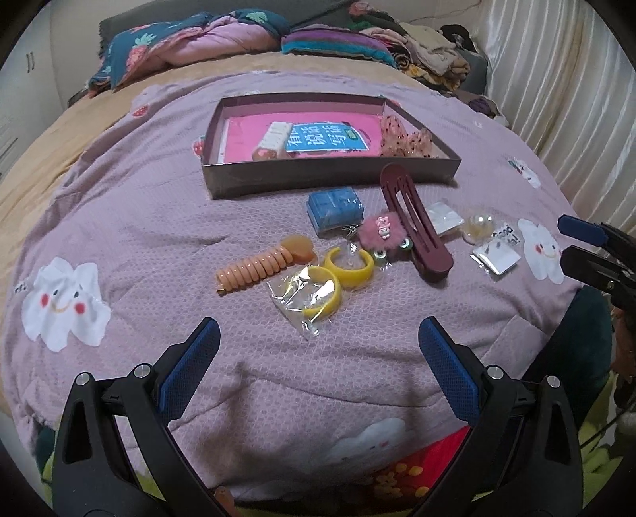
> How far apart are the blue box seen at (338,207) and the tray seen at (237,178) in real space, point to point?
9.7 centimetres
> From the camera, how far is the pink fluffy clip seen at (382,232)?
18.6 centimetres
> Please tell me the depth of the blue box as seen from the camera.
20.4 centimetres
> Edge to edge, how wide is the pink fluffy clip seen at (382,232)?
3.8 centimetres
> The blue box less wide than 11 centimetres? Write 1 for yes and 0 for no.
1
